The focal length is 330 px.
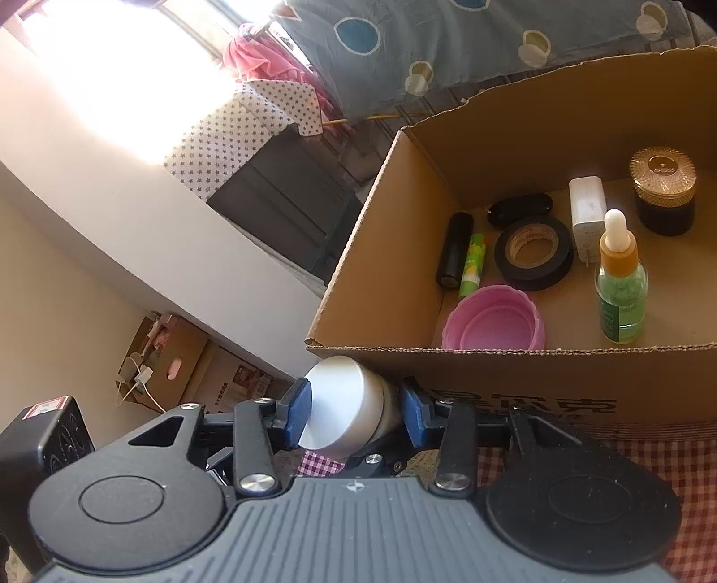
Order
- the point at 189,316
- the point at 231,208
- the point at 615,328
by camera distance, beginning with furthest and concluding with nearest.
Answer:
1. the point at 231,208
2. the point at 189,316
3. the point at 615,328

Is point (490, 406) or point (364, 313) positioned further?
point (364, 313)

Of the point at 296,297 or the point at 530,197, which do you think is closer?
the point at 530,197

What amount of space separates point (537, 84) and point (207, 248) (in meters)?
0.831

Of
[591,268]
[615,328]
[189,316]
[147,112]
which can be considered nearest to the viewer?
[615,328]

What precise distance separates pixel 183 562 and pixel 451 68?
1562 millimetres

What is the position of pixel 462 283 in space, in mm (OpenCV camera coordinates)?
(83, -18, 252)

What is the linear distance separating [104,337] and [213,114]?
915 mm

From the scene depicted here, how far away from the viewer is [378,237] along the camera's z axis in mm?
223

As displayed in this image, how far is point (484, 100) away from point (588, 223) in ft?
0.398

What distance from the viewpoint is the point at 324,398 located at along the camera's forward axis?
13.5 centimetres

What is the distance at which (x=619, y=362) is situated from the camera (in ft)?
0.259

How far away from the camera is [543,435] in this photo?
0.075m

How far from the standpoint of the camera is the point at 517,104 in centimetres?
19.7

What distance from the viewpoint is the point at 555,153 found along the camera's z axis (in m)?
0.215

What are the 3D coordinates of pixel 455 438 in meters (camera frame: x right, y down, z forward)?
(0.024, 0.032, 0.075)

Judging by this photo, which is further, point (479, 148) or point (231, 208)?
point (231, 208)

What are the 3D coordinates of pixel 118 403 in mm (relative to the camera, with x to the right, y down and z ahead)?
(-933, 381, 1031)

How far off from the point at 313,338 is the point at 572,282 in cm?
17.9

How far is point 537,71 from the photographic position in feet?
3.168

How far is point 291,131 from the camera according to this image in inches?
41.40

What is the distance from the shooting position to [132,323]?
1121 mm

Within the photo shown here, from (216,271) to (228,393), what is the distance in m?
0.438
